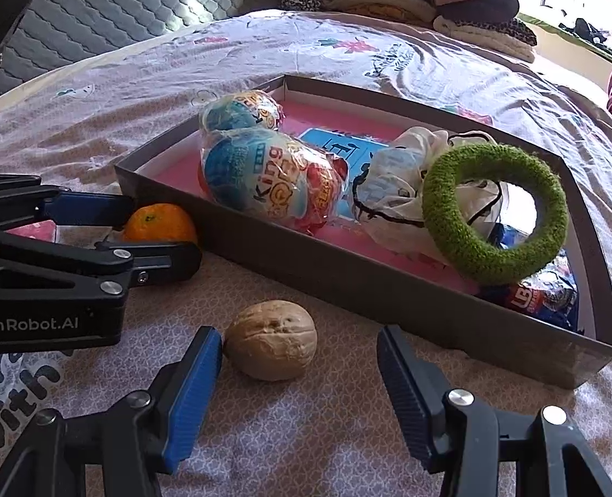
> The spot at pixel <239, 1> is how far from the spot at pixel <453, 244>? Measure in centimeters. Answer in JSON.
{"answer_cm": 119.5}
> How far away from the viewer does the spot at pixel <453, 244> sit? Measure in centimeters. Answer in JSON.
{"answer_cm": 13.2}
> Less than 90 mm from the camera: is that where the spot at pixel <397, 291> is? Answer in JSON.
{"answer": false}
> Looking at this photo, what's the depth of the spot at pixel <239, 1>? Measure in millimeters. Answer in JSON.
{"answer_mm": 916}
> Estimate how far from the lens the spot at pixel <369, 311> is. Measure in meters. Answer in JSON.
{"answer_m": 0.152}
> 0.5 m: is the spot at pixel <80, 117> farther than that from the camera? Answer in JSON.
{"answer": false}
